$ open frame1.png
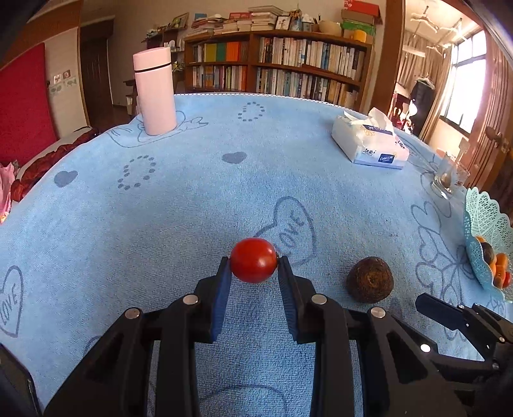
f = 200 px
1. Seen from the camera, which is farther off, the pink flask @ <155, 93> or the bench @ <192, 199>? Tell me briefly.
Probably the pink flask.
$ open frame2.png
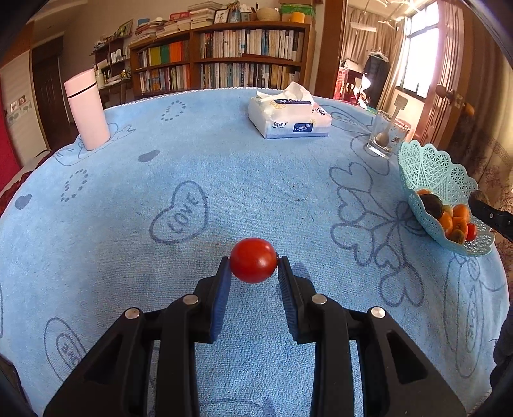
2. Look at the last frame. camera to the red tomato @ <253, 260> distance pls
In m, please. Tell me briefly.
Depth: 0.108 meters.
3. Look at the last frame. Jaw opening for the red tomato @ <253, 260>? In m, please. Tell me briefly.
Probably around 0.028 meters.
